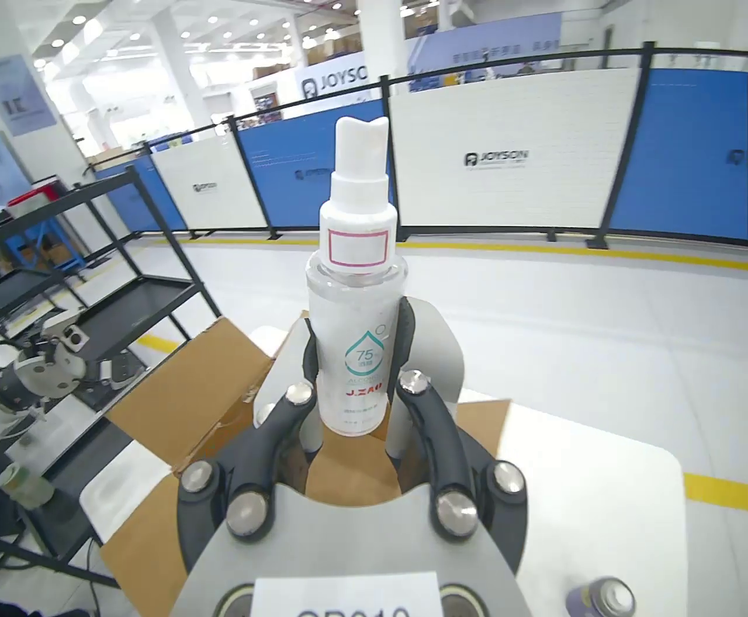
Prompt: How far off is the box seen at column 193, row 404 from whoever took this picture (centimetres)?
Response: 43.8 centimetres

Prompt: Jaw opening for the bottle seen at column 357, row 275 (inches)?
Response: 1.4 inches

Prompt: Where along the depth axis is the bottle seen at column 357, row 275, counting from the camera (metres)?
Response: 0.091 metres

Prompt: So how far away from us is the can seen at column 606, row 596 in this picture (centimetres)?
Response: 26.8 centimetres

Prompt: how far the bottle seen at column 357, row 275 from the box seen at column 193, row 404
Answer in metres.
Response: 0.465 metres

